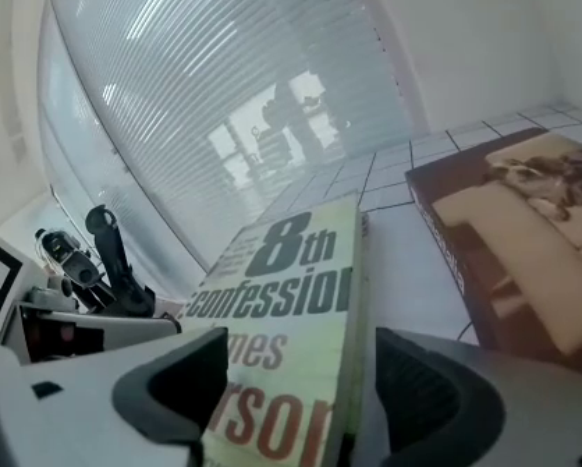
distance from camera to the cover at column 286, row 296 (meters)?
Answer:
Around 0.115 m
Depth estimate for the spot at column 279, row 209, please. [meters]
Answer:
Around 0.379 m
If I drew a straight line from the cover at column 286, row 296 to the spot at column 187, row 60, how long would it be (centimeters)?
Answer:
Around 64.1 cm
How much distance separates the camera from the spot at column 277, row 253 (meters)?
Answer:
Around 0.144 m
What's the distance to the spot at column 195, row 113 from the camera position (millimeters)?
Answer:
Around 524 mm
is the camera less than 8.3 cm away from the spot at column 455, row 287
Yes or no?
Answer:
No
